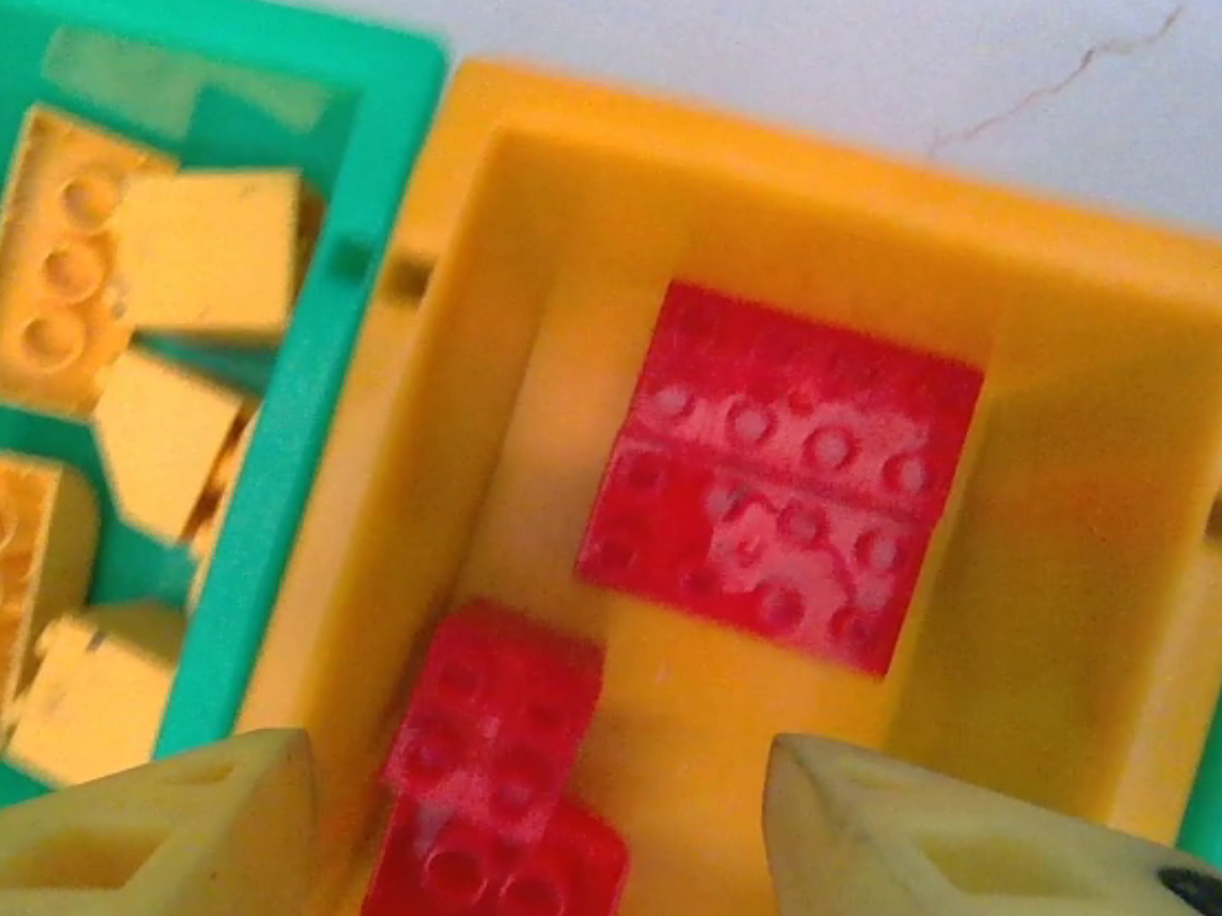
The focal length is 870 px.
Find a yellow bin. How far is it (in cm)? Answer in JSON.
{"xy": [1053, 679], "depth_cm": 12.7}
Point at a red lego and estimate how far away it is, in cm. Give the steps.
Pixel: (525, 914)
Opposite edges: (386, 840), (612, 914)
Span in the image = sqrt((612 - 386)**2 + (914 - 840)**2) = 238 px
Physical span ~ 4.6 cm
Distance = focal length * physical span / span in the image = 870 * 4.6 / 238 = 16.8 cm
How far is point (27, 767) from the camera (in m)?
0.17
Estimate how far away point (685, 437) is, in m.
0.17
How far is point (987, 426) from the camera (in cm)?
17.9
